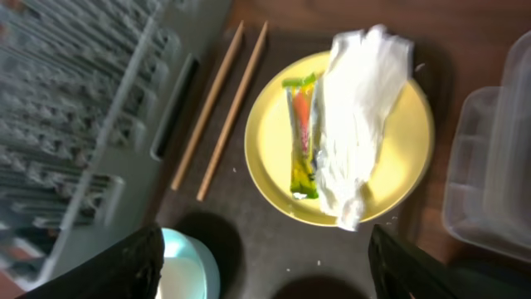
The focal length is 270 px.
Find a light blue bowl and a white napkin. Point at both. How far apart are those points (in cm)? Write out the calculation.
Light blue bowl: pixel (183, 247), depth ≈ 28.4 cm
White napkin: pixel (366, 75), depth ≈ 25.7 cm
Gap in the image plane ≈ 25.2 cm
Depth gap = 28.4 - 25.7 = 2.7 cm
Total distance = √(gap in the image plane² + depth gap²) = √(25.2² + 2.7²) = 25.3 cm
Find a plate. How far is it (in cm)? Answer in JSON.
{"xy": [404, 157], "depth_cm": 25.0}
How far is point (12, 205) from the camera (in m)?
0.393
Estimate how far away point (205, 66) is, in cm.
38.0
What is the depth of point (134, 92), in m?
0.311
